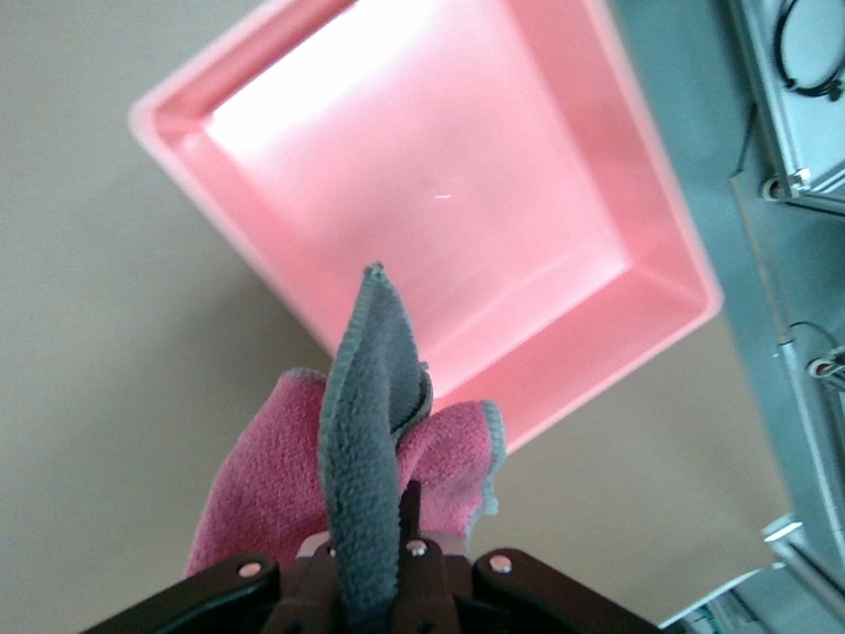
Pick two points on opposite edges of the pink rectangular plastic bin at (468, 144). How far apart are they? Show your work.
Physical size ≈ 25.8 cm
Edges: (295, 310), (623, 53)
Size in pixels = sqrt((623 - 295)^2 + (310 - 53)^2) = 417 px
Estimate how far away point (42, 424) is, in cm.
41.4
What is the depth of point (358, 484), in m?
0.103
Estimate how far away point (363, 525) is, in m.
0.102
